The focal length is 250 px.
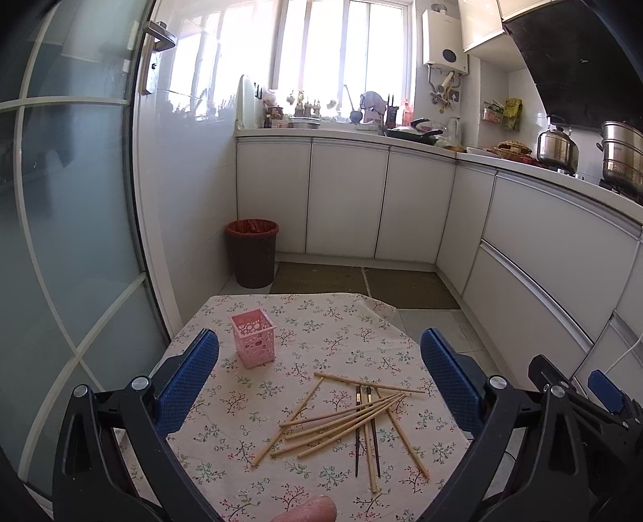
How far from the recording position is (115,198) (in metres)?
0.333

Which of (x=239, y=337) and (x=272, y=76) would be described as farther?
(x=272, y=76)

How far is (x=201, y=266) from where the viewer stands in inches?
37.80

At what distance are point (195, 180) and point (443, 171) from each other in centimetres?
123.1

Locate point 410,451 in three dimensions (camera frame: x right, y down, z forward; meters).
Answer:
(0.155, 0.330, 0.320)

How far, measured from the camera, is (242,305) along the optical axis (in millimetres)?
680

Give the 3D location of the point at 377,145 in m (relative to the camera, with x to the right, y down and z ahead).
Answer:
(0.286, -0.603, 1.155)

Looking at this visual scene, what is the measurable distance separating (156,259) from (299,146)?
945 millimetres

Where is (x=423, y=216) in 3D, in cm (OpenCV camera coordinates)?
(58.3, -26.3, 131.8)

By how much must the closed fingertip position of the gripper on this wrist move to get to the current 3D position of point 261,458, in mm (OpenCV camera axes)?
(-98, 288, 175)

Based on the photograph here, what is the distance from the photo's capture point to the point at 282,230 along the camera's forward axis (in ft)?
4.530

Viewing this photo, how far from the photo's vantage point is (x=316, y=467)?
0.986 feet

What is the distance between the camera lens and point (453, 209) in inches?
48.69

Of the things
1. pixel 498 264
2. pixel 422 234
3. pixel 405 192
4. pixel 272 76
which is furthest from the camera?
pixel 272 76

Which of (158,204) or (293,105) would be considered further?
(293,105)

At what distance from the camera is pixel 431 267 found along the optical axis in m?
1.479

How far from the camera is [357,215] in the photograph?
133.1 cm

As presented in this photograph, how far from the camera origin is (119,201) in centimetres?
34.8

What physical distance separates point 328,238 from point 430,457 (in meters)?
1.206

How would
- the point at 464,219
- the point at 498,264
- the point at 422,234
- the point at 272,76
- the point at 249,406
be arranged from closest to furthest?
the point at 249,406, the point at 498,264, the point at 464,219, the point at 422,234, the point at 272,76

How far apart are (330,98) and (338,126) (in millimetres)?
263

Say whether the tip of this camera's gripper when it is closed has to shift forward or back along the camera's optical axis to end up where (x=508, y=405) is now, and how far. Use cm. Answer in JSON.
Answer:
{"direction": "back", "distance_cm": 7.9}

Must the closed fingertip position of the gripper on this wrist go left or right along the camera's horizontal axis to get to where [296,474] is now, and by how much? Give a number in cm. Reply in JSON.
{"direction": "left", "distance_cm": 3.9}

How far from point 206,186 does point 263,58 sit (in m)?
1.136

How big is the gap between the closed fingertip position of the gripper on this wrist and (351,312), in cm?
56.8

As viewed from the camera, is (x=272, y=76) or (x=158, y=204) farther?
(x=272, y=76)

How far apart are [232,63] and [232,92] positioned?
159mm
